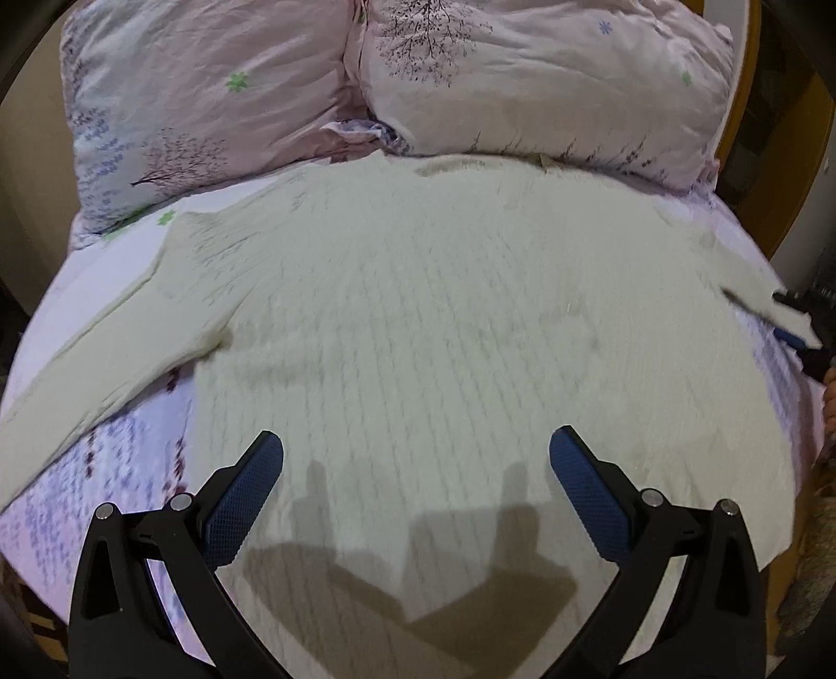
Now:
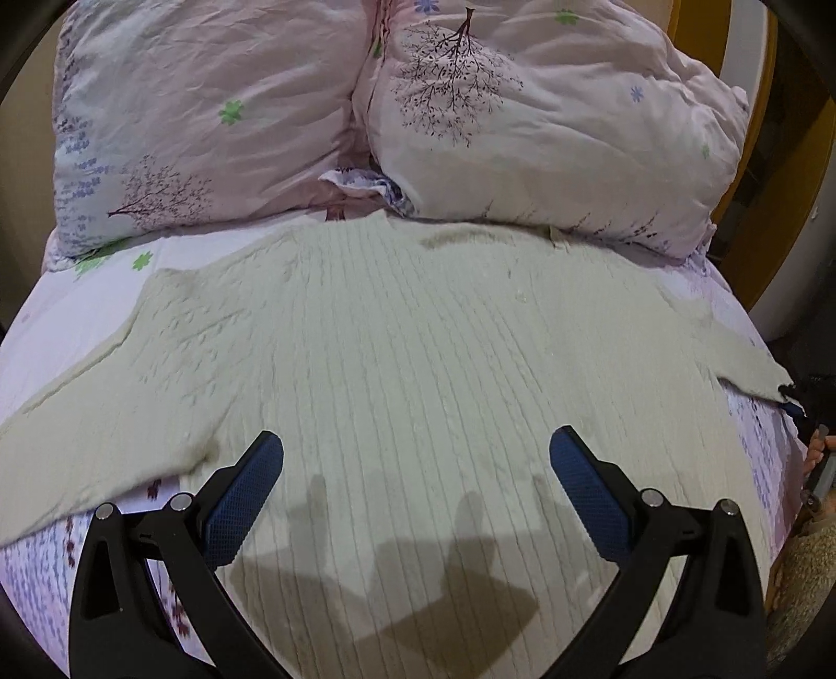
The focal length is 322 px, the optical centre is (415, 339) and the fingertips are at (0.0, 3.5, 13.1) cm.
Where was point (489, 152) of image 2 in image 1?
[470, 88]
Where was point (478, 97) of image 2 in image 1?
[452, 44]
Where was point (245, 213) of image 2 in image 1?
[257, 167]
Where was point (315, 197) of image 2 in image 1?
[320, 147]
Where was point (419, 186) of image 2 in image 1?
[411, 126]
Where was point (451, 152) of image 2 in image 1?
[435, 92]
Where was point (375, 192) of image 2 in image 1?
[372, 136]
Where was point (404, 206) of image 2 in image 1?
[399, 145]
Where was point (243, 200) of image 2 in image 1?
[255, 154]
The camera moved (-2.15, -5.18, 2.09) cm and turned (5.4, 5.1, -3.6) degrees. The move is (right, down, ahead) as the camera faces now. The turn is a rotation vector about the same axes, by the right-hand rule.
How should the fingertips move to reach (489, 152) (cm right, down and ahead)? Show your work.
In image 1: (470, 88)
Lens distortion: too large to triangulate
Depth ≈ 25.2 cm
Right of the camera ≈ 6.8 cm
Down from the camera ≈ -17.0 cm
From the fingertips = (right, down, depth) - fingertips = (6.8, -17.0, 25.2) - (0.0, 3.5, 13.1) = (6.8, -20.5, 12.1) cm
Between the fingers? no
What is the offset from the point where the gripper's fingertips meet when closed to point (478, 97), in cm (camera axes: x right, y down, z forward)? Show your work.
In image 1: (452, 44)
Lens distortion: too large to triangulate
Depth ≈ 21.8 cm
Right of the camera ≈ 5.5 cm
Down from the camera ≈ -21.0 cm
From the fingertips = (right, down, depth) - fingertips = (5.5, -21.0, 21.8) - (0.0, 3.5, 13.1) = (5.5, -24.5, 8.7) cm
Between the fingers? no
